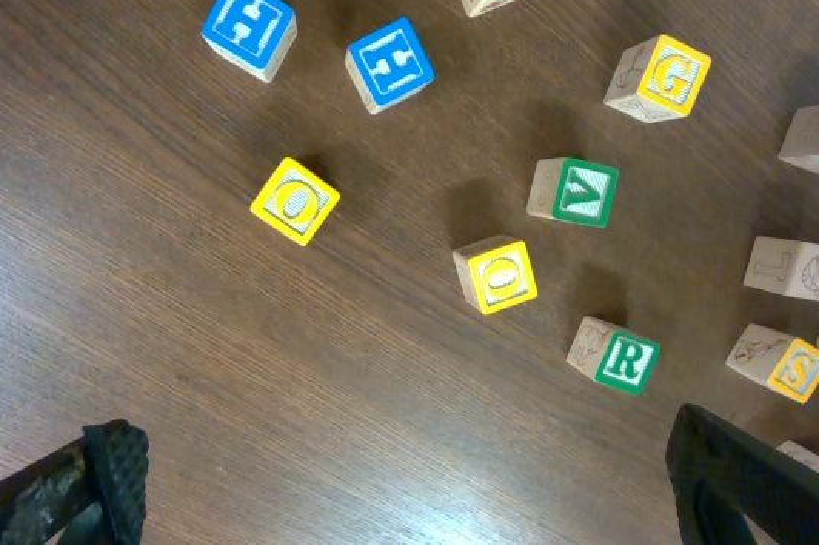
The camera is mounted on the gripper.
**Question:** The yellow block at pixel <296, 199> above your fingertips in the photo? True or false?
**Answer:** true

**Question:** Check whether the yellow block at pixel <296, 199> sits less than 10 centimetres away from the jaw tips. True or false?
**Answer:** false

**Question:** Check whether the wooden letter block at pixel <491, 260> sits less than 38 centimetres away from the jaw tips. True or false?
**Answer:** true

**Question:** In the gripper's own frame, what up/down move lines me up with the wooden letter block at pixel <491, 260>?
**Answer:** 3.2 centimetres down

